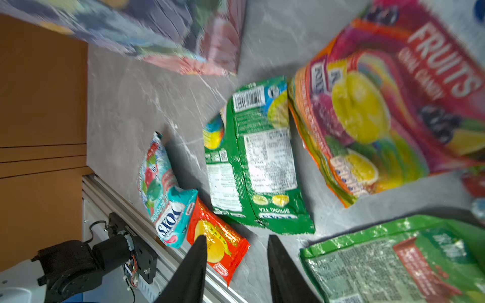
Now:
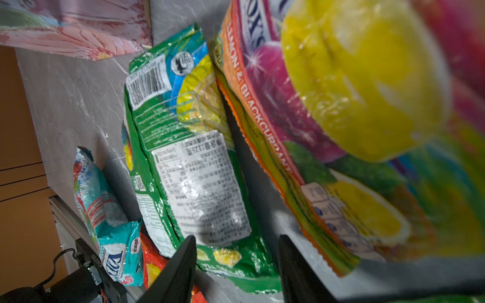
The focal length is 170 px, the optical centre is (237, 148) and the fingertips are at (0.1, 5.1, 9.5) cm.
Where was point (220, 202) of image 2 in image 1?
[282, 167]
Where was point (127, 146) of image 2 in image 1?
[217, 132]
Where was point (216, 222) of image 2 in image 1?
[278, 178]
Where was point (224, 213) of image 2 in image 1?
[283, 174]
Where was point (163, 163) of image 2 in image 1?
[251, 142]
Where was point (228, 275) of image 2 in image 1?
[275, 216]
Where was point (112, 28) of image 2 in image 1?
[224, 64]
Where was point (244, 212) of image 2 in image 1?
[294, 174]
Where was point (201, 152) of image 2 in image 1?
[277, 138]
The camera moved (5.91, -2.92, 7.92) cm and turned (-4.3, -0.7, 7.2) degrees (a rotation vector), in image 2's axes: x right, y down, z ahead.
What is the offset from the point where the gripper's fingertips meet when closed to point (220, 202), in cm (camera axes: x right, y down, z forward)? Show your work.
Same point in image 1: (282, 167)
Lens distortion: small
Without the rotation = (282, 167) rotated by (4.3, 0.7, -7.2) degrees = (285, 148)
Parallax in x = 285 - 220 = 65 px
Pixels from centre = 285 - 237 = 48 px
Depth = (focal length * move right - pixels from centre * move ahead) / parallax = (170 * 5.91 - 48 * 7.92) / 65 = (1004.7 - 380.16) / 65 = 624.54 / 65 = 9.6 cm
Right of the camera ~ -0.9 cm
Down from the camera ~ 2.8 cm
Offset = (right, down, depth) - fingertips = (-0.9, 2.8, 9.6) - (0.1, 5.1, 9.5) = (-1.0, -2.3, 0.1) cm
Between the fingers? no
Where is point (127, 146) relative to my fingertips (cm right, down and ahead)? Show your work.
Same point in image 1: (217, 132)
Lens distortion: small
Without the rotation = (217, 132) rotated by (4.3, 0.7, -7.2) degrees = (216, 122)
Parallax in x = 216 - 127 = 89 px
Pixels from centre = 216 - 237 = -21 px
Depth = (focal length * move right - pixels from centre * move ahead) / parallax = (170 * 5.91 - (-21) * 7.92) / 89 = (1004.7 - (-166.32)) / 89 = 1171.02 / 89 = 13.2 cm
Right of the camera = (x - centre x) * depth / focal length = (127 - 237) * 13.2 / 170 = -8.5 cm
Down from the camera = (y - centre y) * depth / focal length = (146 - 148) * 13.2 / 170 = -0.2 cm
Offset = (right, down, depth) - fingertips = (-8.5, -0.2, 13.2) - (0.1, 5.1, 9.5) = (-8.6, -5.3, 3.7) cm
Between the fingers? no
